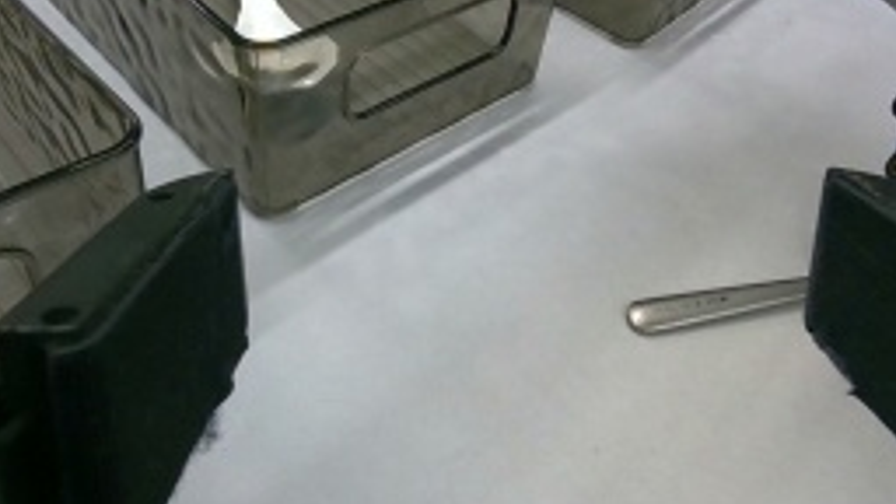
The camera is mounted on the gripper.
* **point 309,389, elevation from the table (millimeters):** 0
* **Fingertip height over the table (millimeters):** 129
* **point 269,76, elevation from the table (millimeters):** 65
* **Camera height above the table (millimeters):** 210
